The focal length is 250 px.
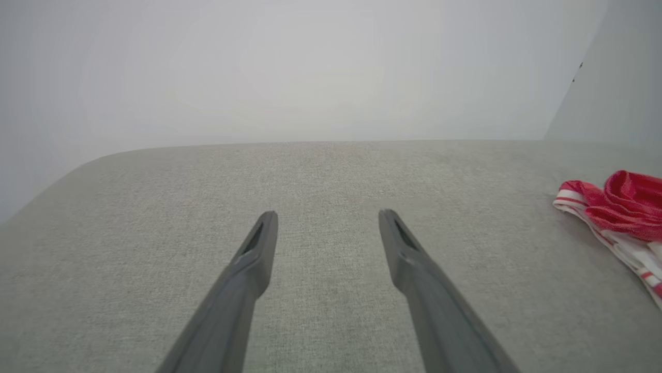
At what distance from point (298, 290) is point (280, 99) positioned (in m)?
0.439

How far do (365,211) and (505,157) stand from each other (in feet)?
0.853

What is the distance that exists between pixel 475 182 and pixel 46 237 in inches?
18.69

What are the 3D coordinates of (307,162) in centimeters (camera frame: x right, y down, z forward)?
(-3.1, -2.1, 35.8)

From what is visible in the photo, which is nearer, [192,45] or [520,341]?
[520,341]

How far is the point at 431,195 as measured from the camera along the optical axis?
0.289m

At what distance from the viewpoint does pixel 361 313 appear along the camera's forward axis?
7.05 inches

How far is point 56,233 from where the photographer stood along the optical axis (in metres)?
0.252

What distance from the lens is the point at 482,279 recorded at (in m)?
0.202

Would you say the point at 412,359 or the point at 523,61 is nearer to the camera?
the point at 412,359

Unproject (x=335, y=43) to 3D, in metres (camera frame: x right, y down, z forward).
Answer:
(0.011, -0.260, 0.500)

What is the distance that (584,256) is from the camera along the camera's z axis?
0.722 feet

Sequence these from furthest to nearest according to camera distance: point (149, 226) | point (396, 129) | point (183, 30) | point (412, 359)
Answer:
point (396, 129) > point (183, 30) > point (149, 226) > point (412, 359)

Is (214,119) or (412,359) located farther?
(214,119)

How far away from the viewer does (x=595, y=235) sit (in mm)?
240

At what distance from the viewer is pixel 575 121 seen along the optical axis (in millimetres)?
678

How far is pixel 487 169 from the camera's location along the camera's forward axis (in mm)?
345

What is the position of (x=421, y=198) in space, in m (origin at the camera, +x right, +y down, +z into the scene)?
(0.102, 0.023, 0.284)

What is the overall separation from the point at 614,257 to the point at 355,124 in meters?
0.471

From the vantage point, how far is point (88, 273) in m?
0.208

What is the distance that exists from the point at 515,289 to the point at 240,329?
0.712 ft

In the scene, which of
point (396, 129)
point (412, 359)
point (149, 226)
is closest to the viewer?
point (412, 359)

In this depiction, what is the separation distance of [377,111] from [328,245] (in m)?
0.434
